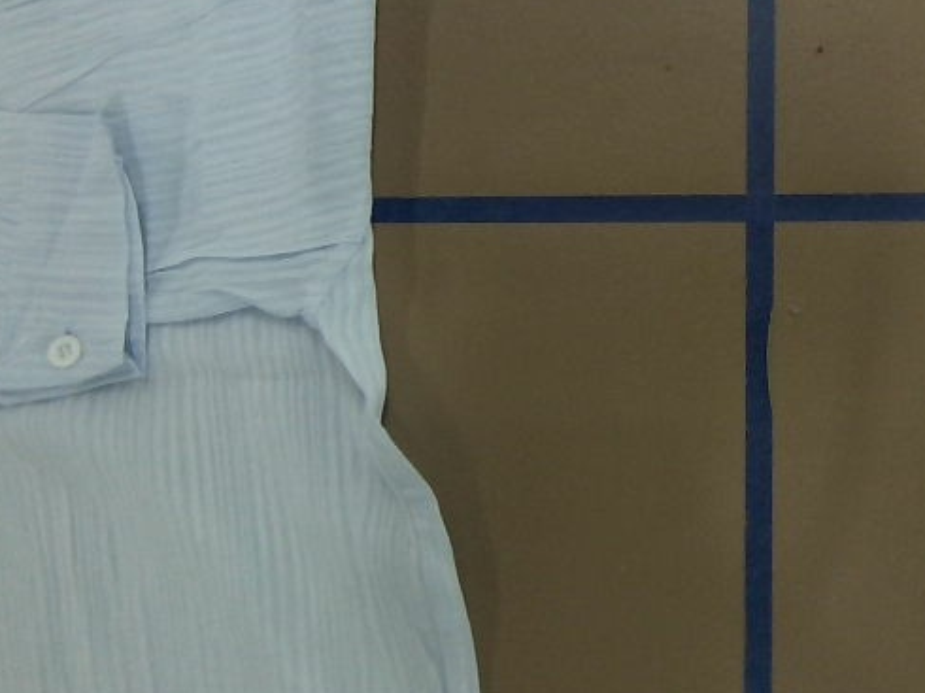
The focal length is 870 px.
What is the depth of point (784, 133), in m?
0.31
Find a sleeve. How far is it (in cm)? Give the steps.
Position in the image: (65, 231)
Endpoints: (66, 114), (66, 395)
Size in the image = 395 - 114 = 281 px
Physical size ≈ 10.9 cm
Depth = focal length × physical size / size in the image = 870 × 10.9 / 281 = 33.7 cm
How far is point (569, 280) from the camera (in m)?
0.32
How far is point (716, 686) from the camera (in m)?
0.31
